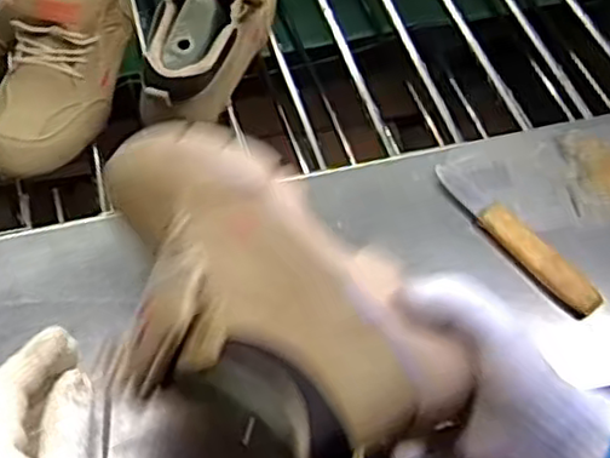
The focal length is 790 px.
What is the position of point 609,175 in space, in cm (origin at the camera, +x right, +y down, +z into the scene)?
(26.3, -5.0, 73.6)

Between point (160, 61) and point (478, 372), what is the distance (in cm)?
36.0

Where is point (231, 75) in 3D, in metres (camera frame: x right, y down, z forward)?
(-0.073, -0.151, 0.761)

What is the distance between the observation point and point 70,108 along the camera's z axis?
683 mm

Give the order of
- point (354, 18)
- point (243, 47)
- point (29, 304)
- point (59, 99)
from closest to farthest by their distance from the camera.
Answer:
1. point (29, 304)
2. point (59, 99)
3. point (243, 47)
4. point (354, 18)

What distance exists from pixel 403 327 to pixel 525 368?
0.229 ft

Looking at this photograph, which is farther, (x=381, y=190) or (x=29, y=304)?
(x=381, y=190)

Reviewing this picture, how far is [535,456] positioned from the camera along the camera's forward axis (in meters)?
0.48

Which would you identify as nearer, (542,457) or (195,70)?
(542,457)

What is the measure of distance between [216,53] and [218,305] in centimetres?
29.7

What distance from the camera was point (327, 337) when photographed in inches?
17.67

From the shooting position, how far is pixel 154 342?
1.493 ft

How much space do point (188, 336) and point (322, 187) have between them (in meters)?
0.28

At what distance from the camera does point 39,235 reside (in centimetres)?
62.7

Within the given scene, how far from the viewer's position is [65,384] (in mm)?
424

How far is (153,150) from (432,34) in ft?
2.64

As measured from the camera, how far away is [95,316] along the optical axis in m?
0.61

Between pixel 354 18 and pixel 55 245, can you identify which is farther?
pixel 354 18

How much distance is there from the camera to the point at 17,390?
0.42m

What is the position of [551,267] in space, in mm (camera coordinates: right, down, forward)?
(192, 28, 668)

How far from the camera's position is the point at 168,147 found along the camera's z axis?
0.55 meters

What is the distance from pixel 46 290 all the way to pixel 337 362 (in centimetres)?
28.4

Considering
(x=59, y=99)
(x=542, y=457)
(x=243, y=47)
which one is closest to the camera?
(x=542, y=457)
